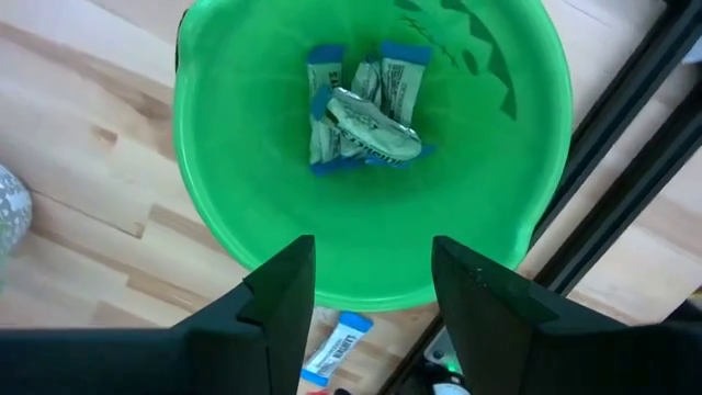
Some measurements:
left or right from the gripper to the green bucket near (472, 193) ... right
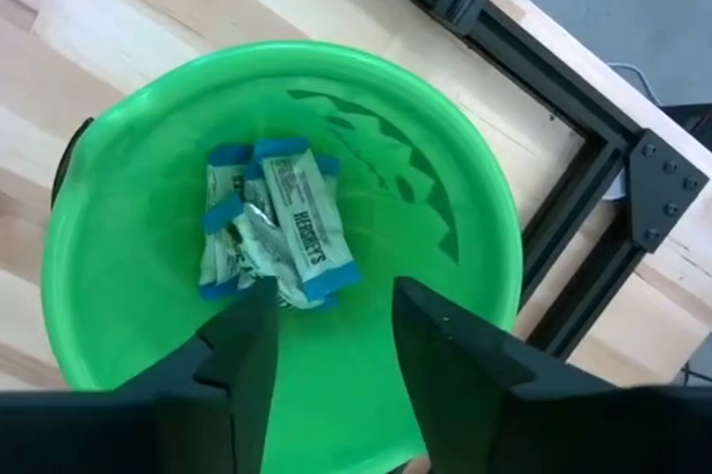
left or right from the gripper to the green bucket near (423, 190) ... right
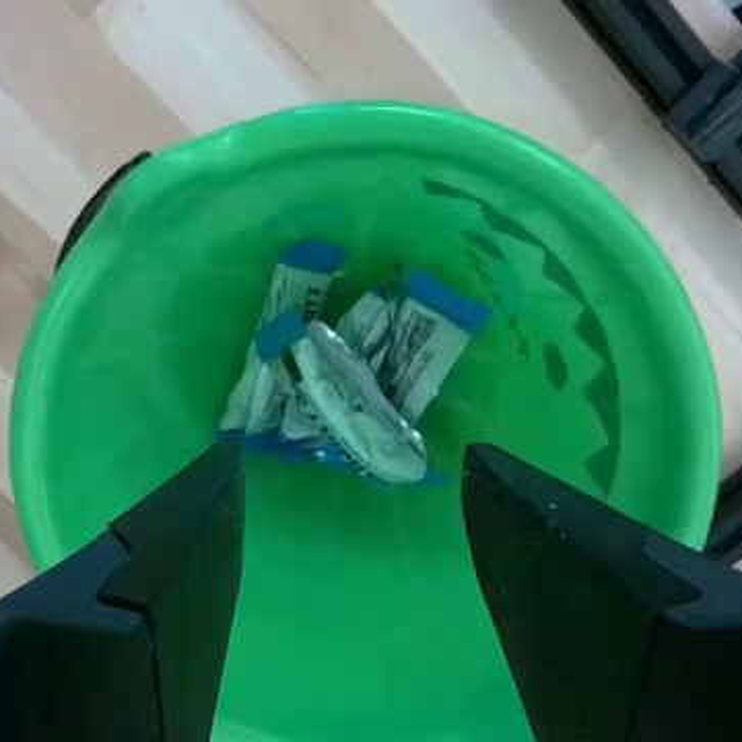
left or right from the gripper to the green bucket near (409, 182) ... right
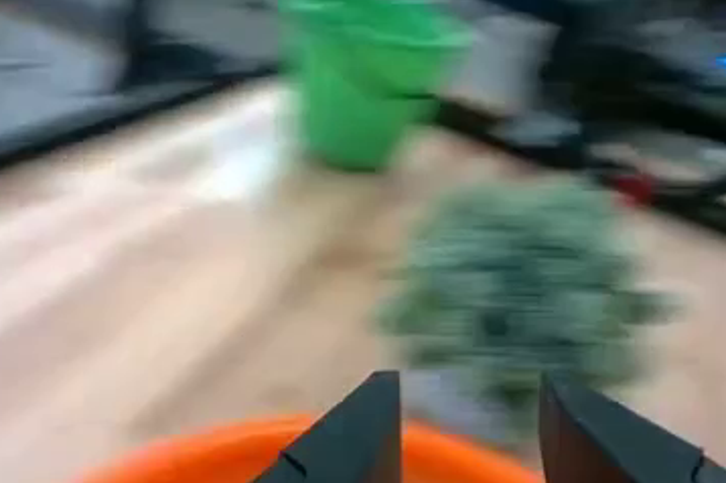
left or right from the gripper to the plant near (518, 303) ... right
